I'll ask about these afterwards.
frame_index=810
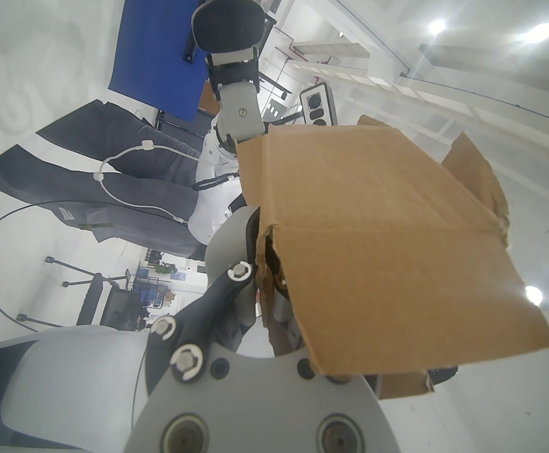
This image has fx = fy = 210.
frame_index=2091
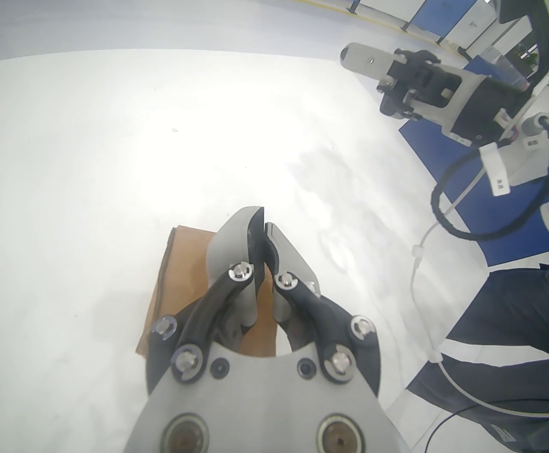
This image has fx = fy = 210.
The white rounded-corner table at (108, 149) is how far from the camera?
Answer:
9.1 inches.
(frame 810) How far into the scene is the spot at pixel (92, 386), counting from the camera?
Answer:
11.2 inches.
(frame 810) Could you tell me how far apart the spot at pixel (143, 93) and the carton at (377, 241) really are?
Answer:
24.7 inches.
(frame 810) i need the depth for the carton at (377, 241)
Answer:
3.0 inches.
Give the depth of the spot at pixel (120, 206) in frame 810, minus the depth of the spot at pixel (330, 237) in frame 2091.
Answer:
14.6 inches.
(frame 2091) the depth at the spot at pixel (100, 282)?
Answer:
7.1 inches.
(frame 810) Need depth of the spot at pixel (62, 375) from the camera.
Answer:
11.2 inches.
